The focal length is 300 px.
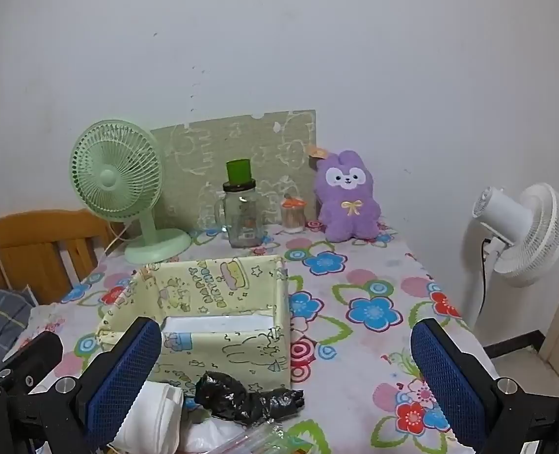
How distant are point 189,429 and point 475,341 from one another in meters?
0.350

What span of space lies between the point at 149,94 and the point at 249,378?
27.75 inches

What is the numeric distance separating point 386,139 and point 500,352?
1.102 meters

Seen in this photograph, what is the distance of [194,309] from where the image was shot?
1.335 ft

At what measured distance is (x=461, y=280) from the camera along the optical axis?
2.792 ft

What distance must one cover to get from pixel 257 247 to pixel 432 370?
59.1 cm

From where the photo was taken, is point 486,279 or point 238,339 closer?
point 238,339

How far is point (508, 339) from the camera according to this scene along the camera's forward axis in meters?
0.980

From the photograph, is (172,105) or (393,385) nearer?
(393,385)

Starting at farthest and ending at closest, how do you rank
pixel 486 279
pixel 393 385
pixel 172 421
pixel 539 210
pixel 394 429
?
pixel 486 279 → pixel 539 210 → pixel 393 385 → pixel 394 429 → pixel 172 421

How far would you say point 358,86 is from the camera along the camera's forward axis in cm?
66.8

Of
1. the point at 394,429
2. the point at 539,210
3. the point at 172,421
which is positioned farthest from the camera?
the point at 539,210

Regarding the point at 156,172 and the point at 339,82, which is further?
the point at 339,82

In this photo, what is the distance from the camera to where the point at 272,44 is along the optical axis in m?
0.635

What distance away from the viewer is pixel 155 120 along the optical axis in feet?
2.297

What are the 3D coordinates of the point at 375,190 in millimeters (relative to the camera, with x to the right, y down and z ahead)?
(249, -96, 759)

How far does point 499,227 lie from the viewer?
606 mm

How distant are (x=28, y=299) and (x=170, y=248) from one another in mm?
713

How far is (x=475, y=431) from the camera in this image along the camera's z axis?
2.08 inches

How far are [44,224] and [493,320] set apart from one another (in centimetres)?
165.8

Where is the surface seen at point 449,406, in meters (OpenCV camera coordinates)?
(0.050, 0.053, 0.068)

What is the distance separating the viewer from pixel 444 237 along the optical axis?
0.801 meters

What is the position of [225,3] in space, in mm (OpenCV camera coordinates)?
(-137, -555, 592)
